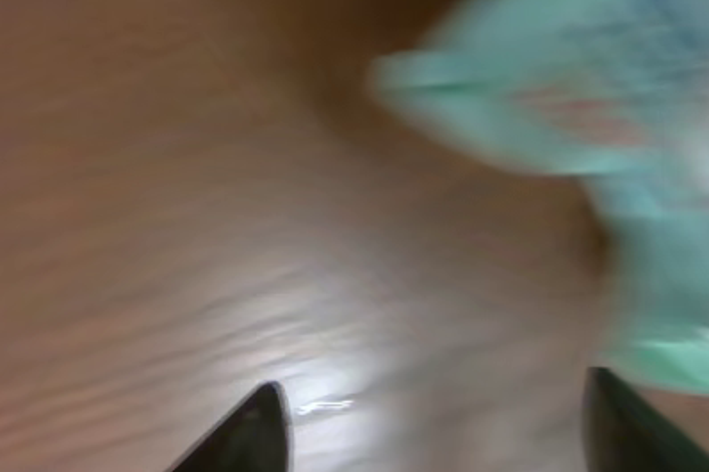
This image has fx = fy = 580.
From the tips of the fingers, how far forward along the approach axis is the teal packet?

0.051 m

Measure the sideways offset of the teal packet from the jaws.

Right by 0.048 m

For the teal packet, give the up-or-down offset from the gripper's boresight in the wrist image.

Up by 0.060 m

